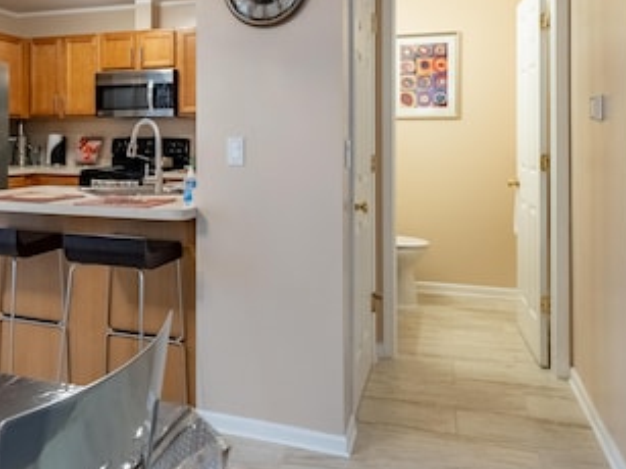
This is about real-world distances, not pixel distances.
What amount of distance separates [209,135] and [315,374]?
3.49 ft

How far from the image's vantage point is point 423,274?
5.45m

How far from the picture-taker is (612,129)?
258 centimetres

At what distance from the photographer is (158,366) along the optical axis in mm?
854

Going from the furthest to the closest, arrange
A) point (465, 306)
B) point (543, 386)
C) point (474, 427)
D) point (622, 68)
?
1. point (465, 306)
2. point (543, 386)
3. point (474, 427)
4. point (622, 68)

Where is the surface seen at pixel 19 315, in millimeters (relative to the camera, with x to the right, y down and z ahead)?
(-1408, 396, 2859)

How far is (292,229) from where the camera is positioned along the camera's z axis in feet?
8.51

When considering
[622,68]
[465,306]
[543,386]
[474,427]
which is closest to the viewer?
[622,68]

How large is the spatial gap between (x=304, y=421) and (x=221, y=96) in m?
1.37

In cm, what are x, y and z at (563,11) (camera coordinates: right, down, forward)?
(122, -114, 339)

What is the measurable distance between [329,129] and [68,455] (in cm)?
201

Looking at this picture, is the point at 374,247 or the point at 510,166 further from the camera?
the point at 510,166

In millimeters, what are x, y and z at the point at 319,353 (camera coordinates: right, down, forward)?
(4, 465, 2618)

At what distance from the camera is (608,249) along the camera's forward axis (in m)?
2.72

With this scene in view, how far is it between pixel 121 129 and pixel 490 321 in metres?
3.48

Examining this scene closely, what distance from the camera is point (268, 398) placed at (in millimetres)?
2683

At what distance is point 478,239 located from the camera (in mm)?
5299

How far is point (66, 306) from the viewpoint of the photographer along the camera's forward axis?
273 centimetres

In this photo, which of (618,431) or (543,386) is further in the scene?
(543,386)

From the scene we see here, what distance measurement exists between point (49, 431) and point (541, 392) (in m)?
3.21

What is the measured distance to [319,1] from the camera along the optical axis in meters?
2.47

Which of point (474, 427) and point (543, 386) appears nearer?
point (474, 427)

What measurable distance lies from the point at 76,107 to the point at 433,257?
11.1ft
